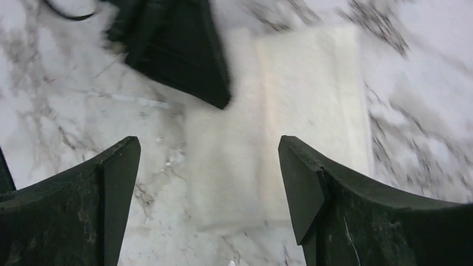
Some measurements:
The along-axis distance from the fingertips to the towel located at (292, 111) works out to 7.1 centimeters.
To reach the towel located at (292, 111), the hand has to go right.
